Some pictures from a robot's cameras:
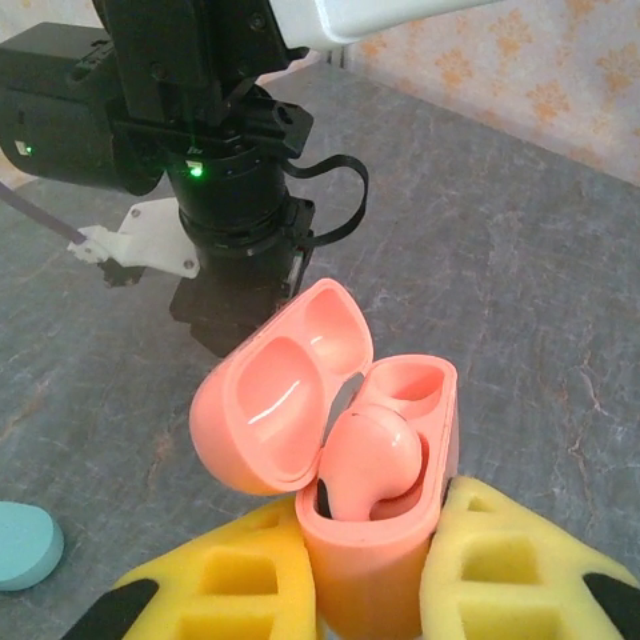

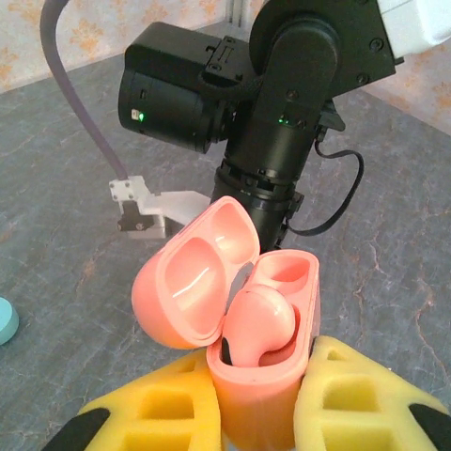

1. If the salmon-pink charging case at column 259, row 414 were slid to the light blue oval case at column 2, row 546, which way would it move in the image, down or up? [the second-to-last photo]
down
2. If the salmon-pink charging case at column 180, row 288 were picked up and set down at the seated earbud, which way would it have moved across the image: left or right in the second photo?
right
